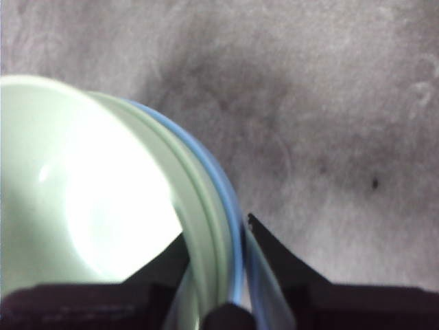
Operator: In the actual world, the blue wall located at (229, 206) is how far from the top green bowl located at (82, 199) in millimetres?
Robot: Just about 85 mm.
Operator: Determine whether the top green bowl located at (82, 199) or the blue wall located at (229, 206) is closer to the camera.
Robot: The blue wall, I think.
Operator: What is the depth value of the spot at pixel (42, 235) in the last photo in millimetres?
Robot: Estimated at 156 mm.
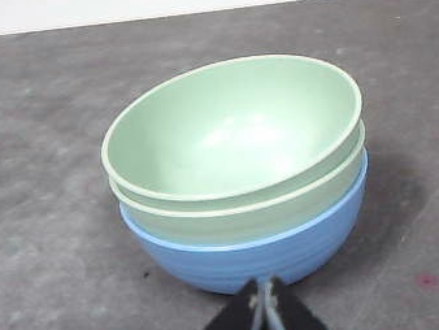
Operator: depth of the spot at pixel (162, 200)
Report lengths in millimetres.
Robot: Depth: 257 mm.
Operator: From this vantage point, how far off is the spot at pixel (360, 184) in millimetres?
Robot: That's 287 mm.
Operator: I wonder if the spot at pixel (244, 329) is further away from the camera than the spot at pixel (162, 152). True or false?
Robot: False
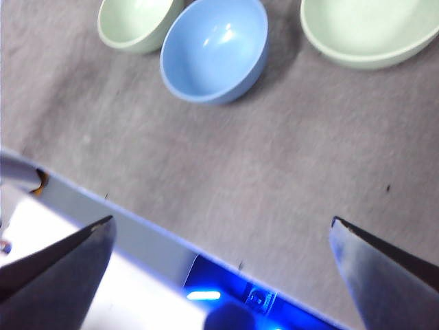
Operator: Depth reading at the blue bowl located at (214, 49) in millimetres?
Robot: It's about 413 mm away.
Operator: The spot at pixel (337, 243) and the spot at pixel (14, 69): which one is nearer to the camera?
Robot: The spot at pixel (337, 243), it seems.
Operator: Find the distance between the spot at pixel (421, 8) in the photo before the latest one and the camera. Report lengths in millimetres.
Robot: 624 mm from the camera.
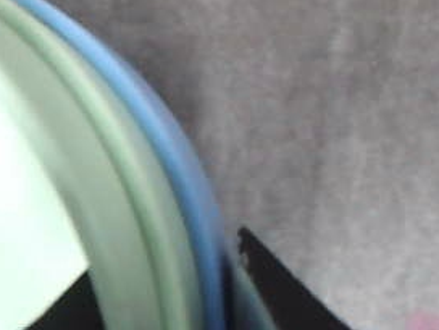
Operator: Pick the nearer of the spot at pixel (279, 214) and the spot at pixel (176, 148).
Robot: The spot at pixel (176, 148) sits closer.
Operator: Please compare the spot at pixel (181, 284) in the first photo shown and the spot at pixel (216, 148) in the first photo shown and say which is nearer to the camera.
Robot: The spot at pixel (181, 284) in the first photo shown, it seems.
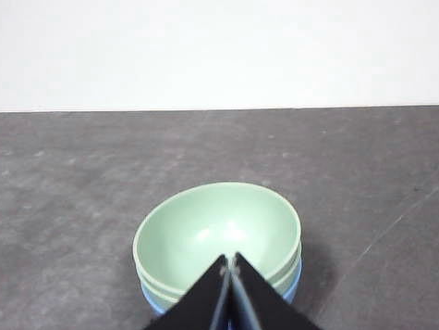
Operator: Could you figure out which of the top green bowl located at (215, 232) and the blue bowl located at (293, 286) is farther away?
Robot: That would be the top green bowl.
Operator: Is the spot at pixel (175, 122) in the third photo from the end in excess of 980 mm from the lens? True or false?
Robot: False
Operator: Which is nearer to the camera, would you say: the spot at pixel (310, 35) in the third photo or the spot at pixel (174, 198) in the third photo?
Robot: The spot at pixel (310, 35) in the third photo is the nearer one.
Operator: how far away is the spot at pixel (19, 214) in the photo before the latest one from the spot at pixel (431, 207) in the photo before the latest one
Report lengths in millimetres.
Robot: Approximately 93 mm.
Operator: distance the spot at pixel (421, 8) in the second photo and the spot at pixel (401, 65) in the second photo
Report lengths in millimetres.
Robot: That's roughly 146 mm.
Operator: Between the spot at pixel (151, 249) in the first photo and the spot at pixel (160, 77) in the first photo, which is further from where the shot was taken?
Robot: The spot at pixel (160, 77) in the first photo, by depth.
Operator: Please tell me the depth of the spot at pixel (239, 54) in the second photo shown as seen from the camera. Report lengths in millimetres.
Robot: The spot at pixel (239, 54) in the second photo shown sits about 628 mm away.
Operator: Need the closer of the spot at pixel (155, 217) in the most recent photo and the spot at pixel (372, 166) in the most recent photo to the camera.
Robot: The spot at pixel (155, 217) in the most recent photo is nearer.
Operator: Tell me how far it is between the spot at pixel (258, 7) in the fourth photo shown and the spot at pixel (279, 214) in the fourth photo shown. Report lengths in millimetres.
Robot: Estimated: 52 mm.
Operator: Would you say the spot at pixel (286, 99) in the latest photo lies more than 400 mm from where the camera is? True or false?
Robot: True
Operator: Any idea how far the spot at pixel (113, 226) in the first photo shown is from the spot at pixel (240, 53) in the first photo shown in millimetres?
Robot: Close to 115 mm.
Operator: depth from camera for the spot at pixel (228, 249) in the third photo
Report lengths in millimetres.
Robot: The camera is 343 mm from the spot at pixel (228, 249) in the third photo.
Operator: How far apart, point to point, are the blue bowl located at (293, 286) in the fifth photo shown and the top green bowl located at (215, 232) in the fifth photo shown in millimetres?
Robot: Roughly 109 mm in a straight line.
